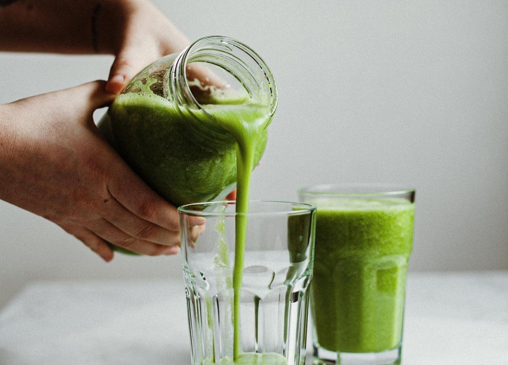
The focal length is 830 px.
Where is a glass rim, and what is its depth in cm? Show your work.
Location: (249, 213)
Edges: (177, 209), (316, 207)
Span in pixels = sqrt((316 - 177)^2 + (209 - 207)^2) = 139 px
True span: about 8.4 cm
Distance = focal length * true span / span in pixels = 830 * 8.4 / 139 = 50.2 cm
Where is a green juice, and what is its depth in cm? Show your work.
Location: (360, 273)
Edges: (352, 351), (368, 199)
Span in pixels = sqrt((368 - 352)^2 + (351 - 199)^2) = 153 px
True span: about 10.9 cm
Distance = focal length * true span / span in pixels = 830 * 10.9 / 153 = 59.1 cm
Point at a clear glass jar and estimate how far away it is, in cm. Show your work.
Location: (189, 118)
Edges: (140, 176), (249, 48)
Span in pixels = sqrt((249 - 140)^2 + (176 - 48)^2) = 168 px
True span: about 11.3 cm
Distance = focal length * true span / span in pixels = 830 * 11.3 / 168 = 55.8 cm
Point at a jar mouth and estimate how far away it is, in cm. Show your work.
Location: (231, 64)
Edges: (174, 64), (274, 78)
Span in pixels = sqrt((274 - 174)^2 + (78 - 64)^2) = 101 px
True span: about 6.9 cm
Distance = focal length * true span / span in pixels = 830 * 6.9 / 101 = 56.7 cm
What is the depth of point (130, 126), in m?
0.563
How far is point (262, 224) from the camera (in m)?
0.490
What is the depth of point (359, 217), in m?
0.581
